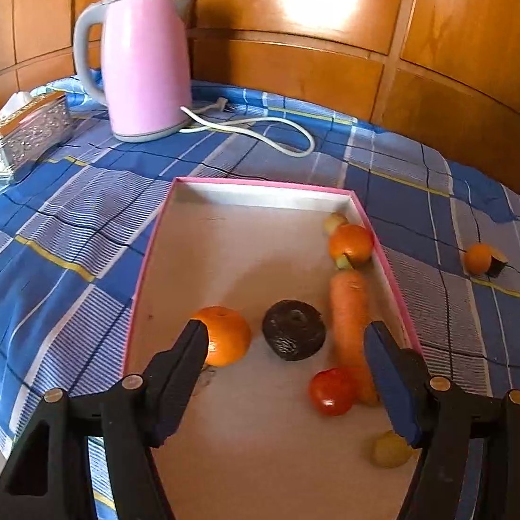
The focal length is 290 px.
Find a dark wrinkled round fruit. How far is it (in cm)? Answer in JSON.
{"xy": [295, 329], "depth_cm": 18.1}
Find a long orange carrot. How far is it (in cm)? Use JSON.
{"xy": [350, 329], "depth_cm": 18.6}
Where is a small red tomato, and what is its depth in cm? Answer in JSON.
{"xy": [331, 391], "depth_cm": 15.4}
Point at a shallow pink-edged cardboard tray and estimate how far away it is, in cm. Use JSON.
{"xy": [395, 291], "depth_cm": 21.3}
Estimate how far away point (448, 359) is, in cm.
20.2
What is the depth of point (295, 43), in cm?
42.5
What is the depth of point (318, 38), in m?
0.41
